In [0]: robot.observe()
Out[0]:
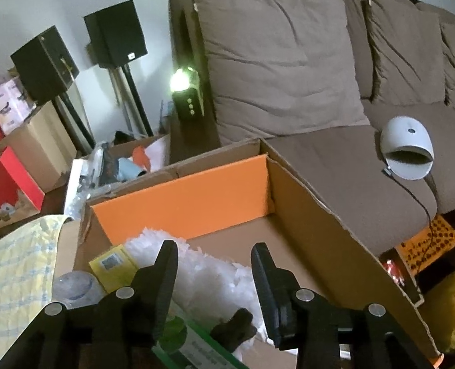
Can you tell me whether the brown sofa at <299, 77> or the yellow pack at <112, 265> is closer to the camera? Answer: The yellow pack.
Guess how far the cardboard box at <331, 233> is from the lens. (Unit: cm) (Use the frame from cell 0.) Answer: 22.0 cm.
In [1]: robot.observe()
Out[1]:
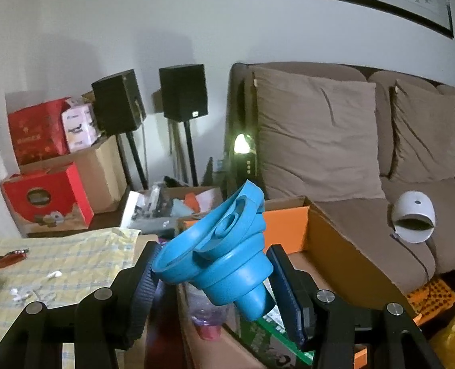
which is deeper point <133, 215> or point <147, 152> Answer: Point <147, 152>.
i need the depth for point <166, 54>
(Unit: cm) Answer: 100.0 cm.
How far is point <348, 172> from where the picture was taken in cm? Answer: 86.3 cm.
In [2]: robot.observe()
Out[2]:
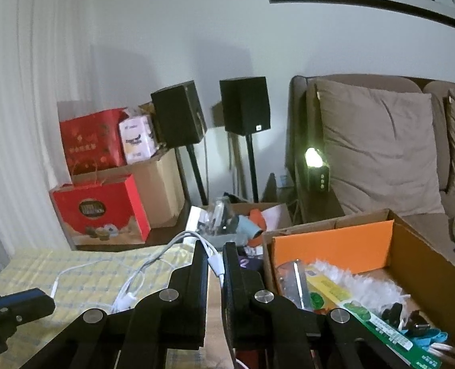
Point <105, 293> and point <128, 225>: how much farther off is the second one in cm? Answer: 42.8 cm.
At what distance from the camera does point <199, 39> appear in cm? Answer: 100.0 cm.
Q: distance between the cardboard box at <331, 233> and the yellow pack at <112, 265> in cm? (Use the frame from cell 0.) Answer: 21.3 cm.
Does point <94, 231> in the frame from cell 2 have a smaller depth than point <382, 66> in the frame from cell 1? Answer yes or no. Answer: Yes.
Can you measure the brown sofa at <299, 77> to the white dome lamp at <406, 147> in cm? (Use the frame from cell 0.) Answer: 37.8 cm.
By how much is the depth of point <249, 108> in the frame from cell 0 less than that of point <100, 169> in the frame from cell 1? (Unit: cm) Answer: 11.9 cm.
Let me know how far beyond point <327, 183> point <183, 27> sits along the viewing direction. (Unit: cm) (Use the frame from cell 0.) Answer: 20.6 cm.
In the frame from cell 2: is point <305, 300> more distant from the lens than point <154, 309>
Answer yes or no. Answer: Yes.
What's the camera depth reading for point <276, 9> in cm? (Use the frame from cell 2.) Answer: 91.2 cm.
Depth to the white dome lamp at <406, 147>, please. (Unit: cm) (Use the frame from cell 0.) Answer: 51.3 cm.
